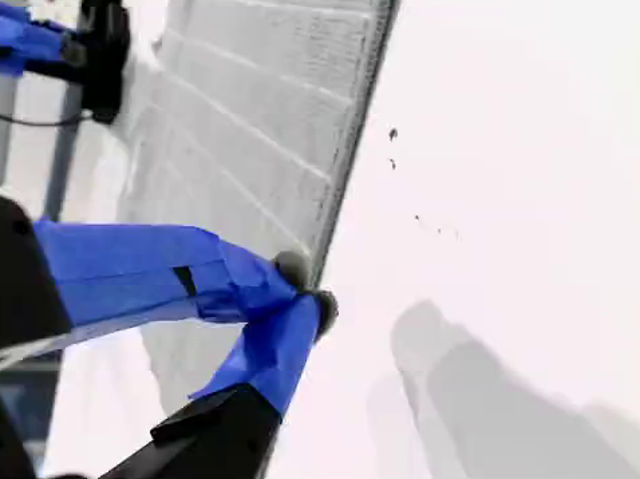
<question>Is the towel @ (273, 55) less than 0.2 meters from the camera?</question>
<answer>no</answer>
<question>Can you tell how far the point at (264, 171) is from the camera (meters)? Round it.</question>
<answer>0.25 meters from the camera.</answer>
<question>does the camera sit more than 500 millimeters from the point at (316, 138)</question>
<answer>no</answer>
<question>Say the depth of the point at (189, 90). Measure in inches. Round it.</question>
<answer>It's roughly 15 inches from the lens.</answer>
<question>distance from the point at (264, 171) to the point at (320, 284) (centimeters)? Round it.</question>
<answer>Looks like 7 centimeters.</answer>
